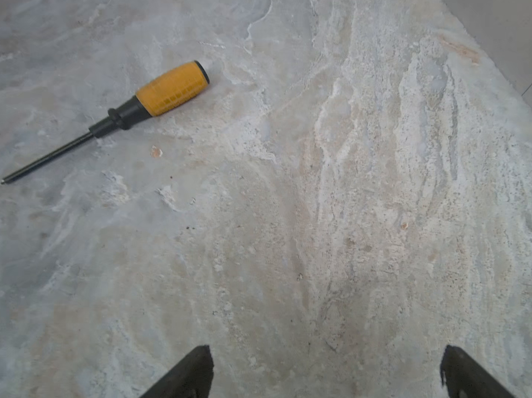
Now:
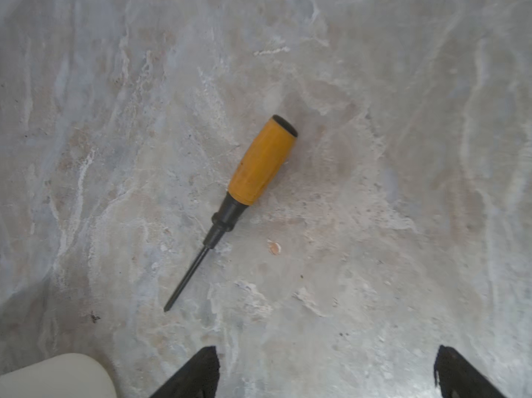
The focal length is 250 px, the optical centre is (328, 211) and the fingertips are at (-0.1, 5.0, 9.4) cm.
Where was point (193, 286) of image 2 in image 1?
[54, 167]
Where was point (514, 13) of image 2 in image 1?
[356, 72]
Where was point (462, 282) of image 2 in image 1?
[299, 201]
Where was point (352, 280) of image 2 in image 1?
[214, 186]
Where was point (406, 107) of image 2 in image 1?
[289, 94]
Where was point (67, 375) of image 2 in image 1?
out of view
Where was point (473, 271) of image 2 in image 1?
[308, 194]
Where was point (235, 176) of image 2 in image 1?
[145, 85]
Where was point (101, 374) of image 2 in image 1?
out of view
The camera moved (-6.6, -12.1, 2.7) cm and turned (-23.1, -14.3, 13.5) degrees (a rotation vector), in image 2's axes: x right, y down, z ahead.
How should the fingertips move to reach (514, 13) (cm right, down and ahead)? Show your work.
Match in image 1: (356, 72)
Lens distortion: small
Corrected for the turn = (356, 72) rotated by (23.1, 14.3, -13.5) degrees = (383, -141)
Shift in y = -141 - 13 = -154 px
Pixels from centre = -141 - 211 = -352 px
Depth = (focal length * move down - pixels from centre * move ahead) / shift = (250 * (-12.1) - (-352) * 2.7) / (-154) = (-3025 - (-950.4)) / (-154) = -2074.6 / (-154) = 13.5 cm
Right of the camera: about 10.0 cm
Down from the camera: about -10.1 cm
Offset = (right, down, depth) - fingertips = (10.0, -10.1, 13.5) - (-0.1, 5.0, 9.4) = (10.1, -15.1, 4.1) cm
Between the fingers? no
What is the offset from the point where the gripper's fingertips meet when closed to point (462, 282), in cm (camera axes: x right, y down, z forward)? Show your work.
Match in image 1: (299, 201)
Lens distortion: small
Corrected for the turn = (299, 201) rotated by (23.1, 14.3, -13.5) degrees = (348, 93)
Shift in y = 93 - 282 = -189 px
Pixels from centre = 93 - 211 = -118 px
Depth = (focal length * move down - pixels from centre * move ahead) / shift = (250 * (-12.1) - (-118) * 2.7) / (-189) = (-3025 - (-318.6)) / (-189) = -2706.4 / (-189) = 14.3 cm
Right of the camera: about 7.6 cm
Down from the camera: about 3.8 cm
Offset = (right, down, depth) - fingertips = (7.6, 3.8, 14.3) - (-0.1, 5.0, 9.4) = (7.7, -1.2, 4.9) cm
Between the fingers? no
